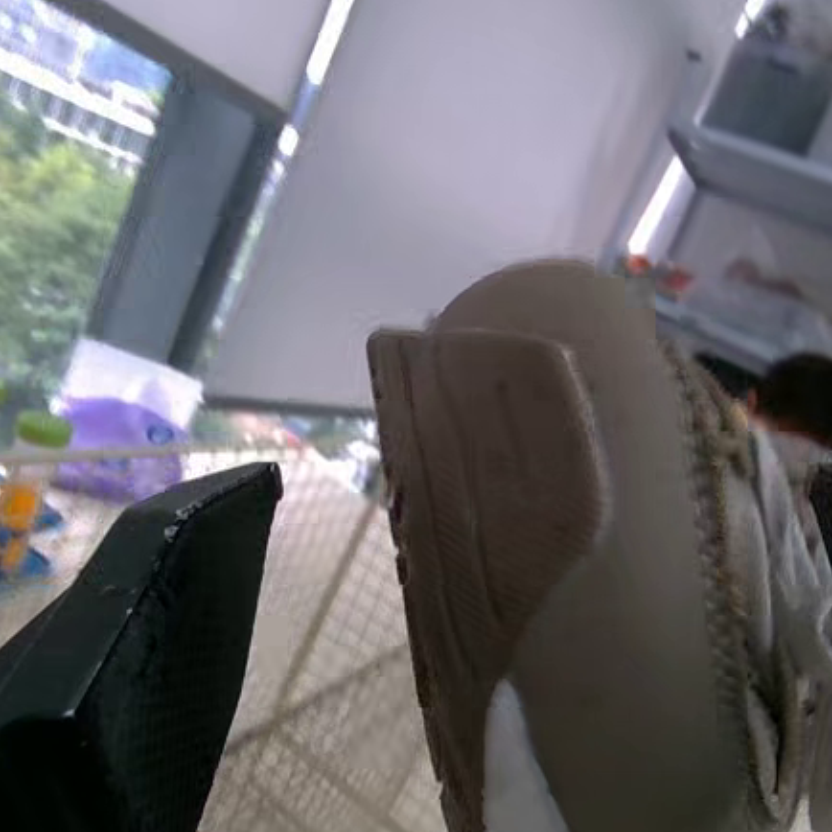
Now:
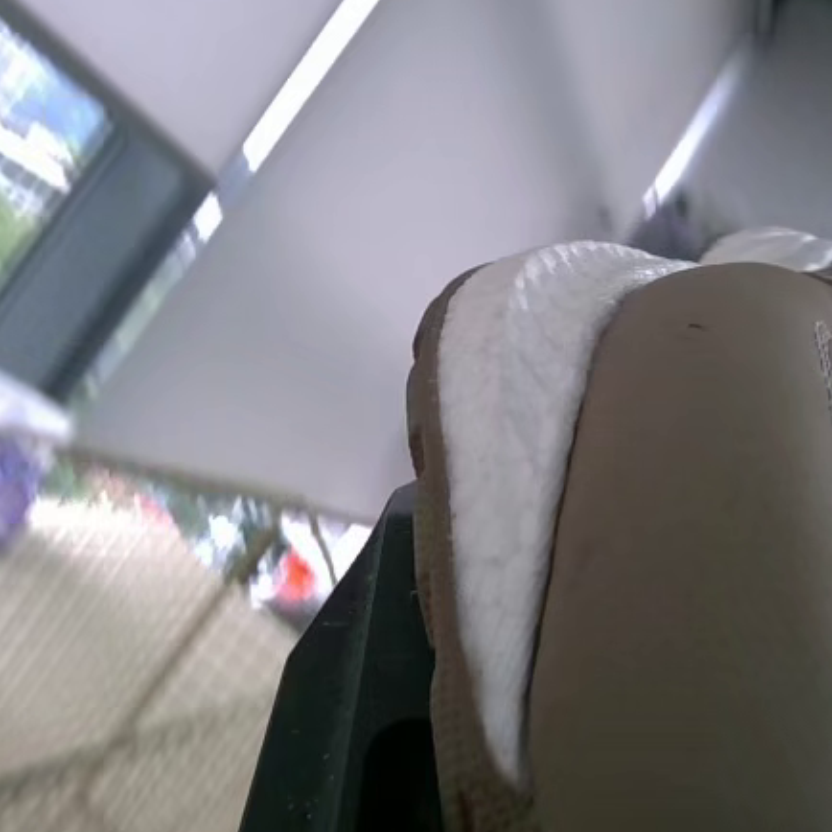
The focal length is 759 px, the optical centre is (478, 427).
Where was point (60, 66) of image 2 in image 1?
[126, 18]
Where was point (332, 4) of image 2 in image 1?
out of view
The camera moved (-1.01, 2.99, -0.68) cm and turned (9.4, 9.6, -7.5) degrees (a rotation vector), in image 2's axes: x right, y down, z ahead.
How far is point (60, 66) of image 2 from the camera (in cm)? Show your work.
In image 1: (126, 18)
Lens distortion: small
Corrected for the turn = (126, 18) rotated by (-9.4, -9.6, 7.5) degrees = (45, 89)
Shift in y = 89 - 66 = 23 px
Pixels from centre = 89 - 427 = -338 px
Depth = (focal length × move down - pixels from centre × move ahead) / shift = (759 × 2.99 - (-338) × (-0.68)) / 23 = (2269.41 - 229.84) / 23 = 2039.57 / 23 = 88.7 cm
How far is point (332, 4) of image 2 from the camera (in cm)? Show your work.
In image 1: out of view, so can't triangulate
Depth ≈ 110.7 cm
